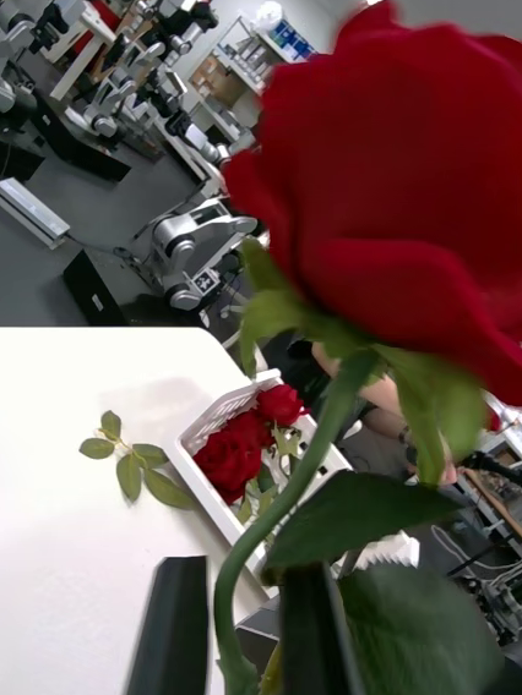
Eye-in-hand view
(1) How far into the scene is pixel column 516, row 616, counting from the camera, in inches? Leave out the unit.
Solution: 41.4
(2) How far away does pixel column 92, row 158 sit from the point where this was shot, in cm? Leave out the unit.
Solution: 342.2
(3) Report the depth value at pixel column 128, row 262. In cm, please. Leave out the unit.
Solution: 246.2
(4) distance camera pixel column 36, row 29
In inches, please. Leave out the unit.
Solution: 81.5
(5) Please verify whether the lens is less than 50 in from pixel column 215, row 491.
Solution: Yes
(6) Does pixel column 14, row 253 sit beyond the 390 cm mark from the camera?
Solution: No
